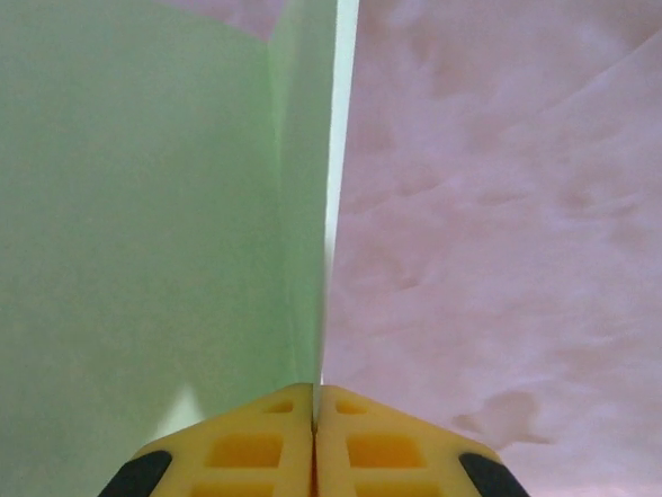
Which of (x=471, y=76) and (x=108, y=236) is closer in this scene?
(x=108, y=236)

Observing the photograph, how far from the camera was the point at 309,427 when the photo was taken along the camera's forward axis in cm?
7.2

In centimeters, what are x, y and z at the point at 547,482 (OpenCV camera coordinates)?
(10.0, 10.9, 20.8)

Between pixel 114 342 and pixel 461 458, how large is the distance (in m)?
0.165

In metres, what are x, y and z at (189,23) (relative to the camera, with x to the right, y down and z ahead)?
(-0.073, -0.117, 0.225)

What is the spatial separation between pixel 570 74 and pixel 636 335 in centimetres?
12.4

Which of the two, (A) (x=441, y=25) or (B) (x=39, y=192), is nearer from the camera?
(B) (x=39, y=192)

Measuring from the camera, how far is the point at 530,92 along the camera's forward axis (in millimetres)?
212

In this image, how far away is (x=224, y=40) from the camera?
0.224 meters

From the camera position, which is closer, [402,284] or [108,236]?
[108,236]

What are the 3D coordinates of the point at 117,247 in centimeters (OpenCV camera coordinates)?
(-9.5, 0.0, 19.3)

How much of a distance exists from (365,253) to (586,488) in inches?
5.81

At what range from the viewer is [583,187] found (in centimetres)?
21.0

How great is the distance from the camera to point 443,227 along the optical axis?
0.703 feet

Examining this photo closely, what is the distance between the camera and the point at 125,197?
0.647ft

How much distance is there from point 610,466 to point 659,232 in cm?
10.9

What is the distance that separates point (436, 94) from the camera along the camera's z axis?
216 millimetres

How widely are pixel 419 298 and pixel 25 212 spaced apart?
182mm

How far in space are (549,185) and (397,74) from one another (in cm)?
8.9

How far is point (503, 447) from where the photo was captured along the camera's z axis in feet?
0.689

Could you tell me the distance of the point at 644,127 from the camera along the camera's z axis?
20.8 centimetres
